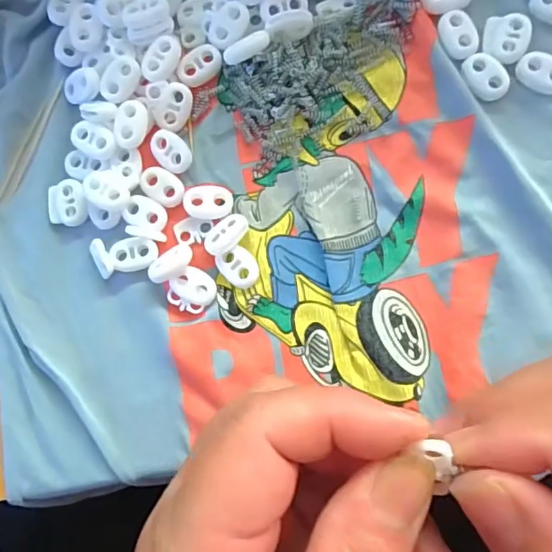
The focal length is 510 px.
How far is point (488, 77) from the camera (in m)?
0.222
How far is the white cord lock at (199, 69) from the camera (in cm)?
24.0
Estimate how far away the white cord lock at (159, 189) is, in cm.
23.7
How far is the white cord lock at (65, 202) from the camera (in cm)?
24.2
